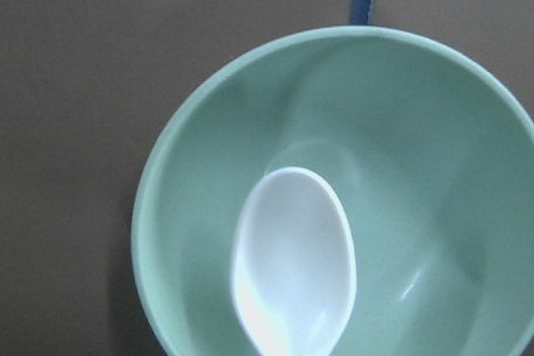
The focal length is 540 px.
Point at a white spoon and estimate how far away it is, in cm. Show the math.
Pixel: (293, 278)
Opposite edges: (232, 285), (355, 285)
Apparent span = 355 - 232 = 123 px
True span ≈ 3.5 cm
Distance = focal length · true span / apparent span = 540 · 3.5 / 123 = 15.4 cm
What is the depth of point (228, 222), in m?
0.211
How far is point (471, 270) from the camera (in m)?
0.198
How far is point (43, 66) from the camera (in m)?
0.221
